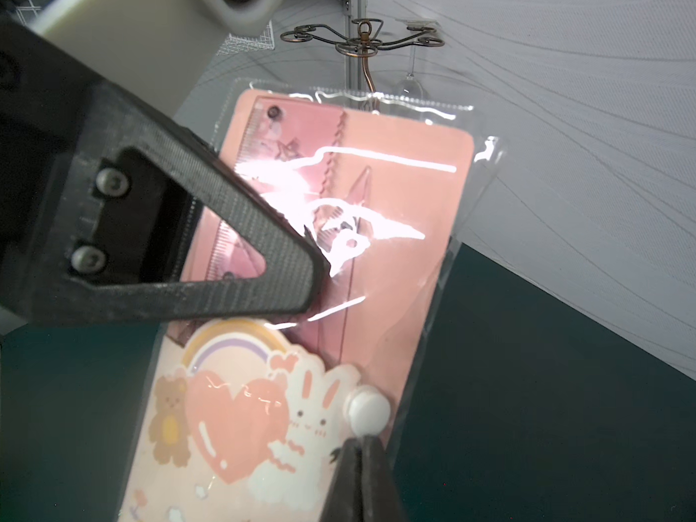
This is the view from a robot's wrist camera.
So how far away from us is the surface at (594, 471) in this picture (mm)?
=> 369 mm.
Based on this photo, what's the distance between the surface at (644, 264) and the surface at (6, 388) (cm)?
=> 86.9 cm.
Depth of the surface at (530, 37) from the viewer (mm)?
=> 449 mm.
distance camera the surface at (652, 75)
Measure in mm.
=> 371 mm.
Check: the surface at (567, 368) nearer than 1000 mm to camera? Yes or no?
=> Yes.
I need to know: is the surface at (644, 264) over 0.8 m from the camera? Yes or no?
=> No.
